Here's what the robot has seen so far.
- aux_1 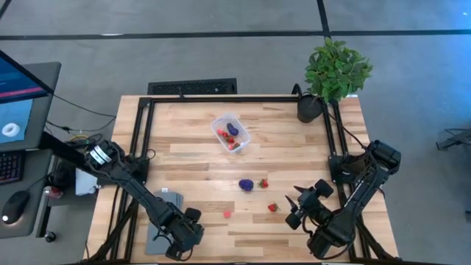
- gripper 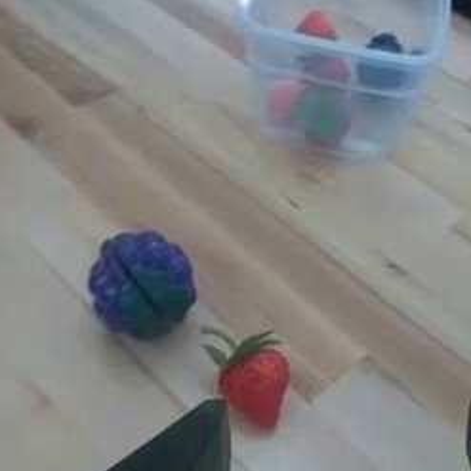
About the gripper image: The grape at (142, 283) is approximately 4.7 centimeters in width.
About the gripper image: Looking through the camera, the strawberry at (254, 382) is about 26.9 centimeters away.
